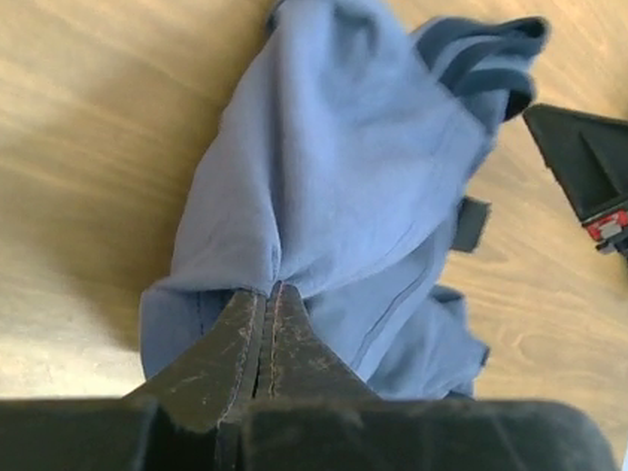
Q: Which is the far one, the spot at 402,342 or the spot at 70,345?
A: the spot at 402,342
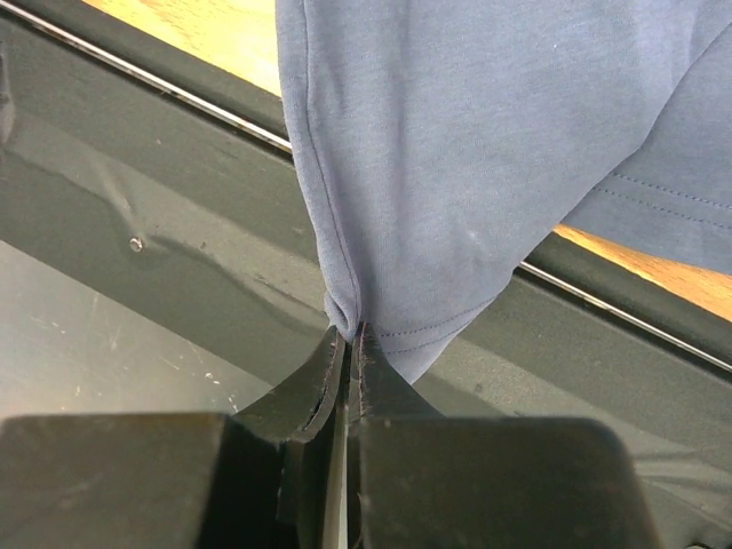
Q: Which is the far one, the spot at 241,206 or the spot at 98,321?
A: the spot at 98,321
